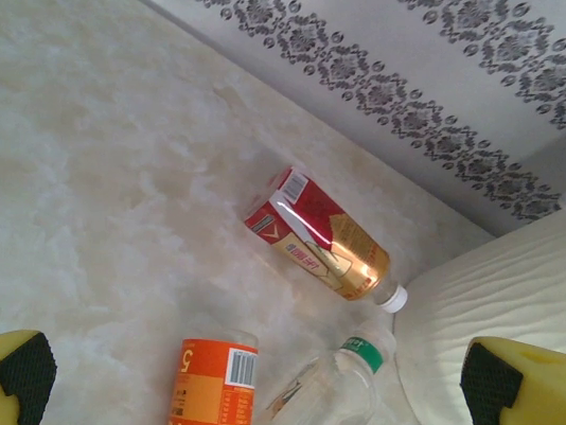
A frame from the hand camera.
The lateral move that lines the hand up with the orange-label bottle at pixel x=212, y=400 is 29 mm to the left.
Along the gripper's pointing direction, the orange-label bottle at pixel x=212, y=400 lies ahead of the fingertips by 122 mm.
